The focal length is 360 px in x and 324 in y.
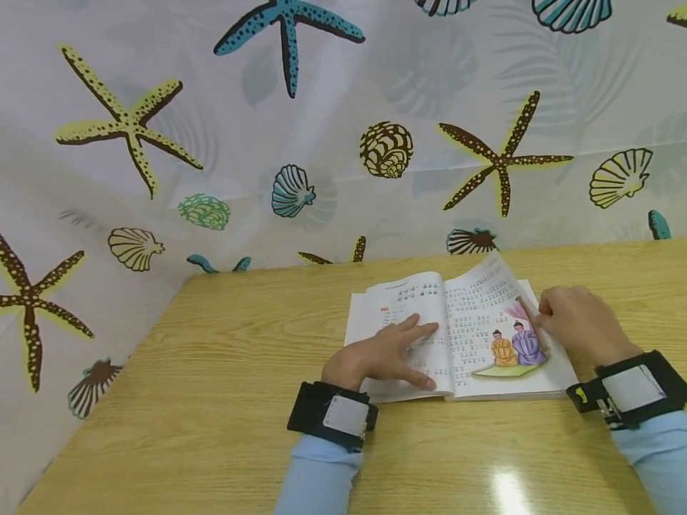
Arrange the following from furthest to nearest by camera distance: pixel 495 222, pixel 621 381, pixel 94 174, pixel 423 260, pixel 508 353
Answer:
pixel 423 260 > pixel 495 222 > pixel 94 174 > pixel 508 353 > pixel 621 381

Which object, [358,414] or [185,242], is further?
[185,242]

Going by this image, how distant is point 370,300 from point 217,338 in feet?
0.84

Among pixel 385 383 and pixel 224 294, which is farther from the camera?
pixel 224 294

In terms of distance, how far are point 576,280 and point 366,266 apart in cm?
36.0

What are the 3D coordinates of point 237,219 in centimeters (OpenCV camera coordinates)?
(-19.0, -7.7, 67.3)

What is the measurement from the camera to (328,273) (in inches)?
27.48

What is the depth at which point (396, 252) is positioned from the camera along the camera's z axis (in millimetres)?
672

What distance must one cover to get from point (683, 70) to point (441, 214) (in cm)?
37.4

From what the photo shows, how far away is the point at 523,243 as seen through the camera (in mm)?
620

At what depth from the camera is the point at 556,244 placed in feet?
2.02

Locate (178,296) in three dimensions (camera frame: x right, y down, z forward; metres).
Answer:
(-0.315, 0.083, 0.722)

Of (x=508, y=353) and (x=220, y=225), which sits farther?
(x=220, y=225)

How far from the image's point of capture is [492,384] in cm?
42.1

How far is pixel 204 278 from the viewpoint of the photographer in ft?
2.49

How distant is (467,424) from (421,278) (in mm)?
242

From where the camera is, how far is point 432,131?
51.9 centimetres

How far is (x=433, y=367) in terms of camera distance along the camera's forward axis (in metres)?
0.44

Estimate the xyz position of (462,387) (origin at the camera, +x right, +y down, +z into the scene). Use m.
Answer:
(0.145, 0.176, 0.426)

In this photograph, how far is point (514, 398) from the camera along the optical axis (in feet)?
1.33

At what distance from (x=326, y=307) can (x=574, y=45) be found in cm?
53.4

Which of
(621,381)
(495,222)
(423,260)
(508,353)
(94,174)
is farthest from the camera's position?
(423,260)

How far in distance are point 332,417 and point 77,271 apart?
435 millimetres
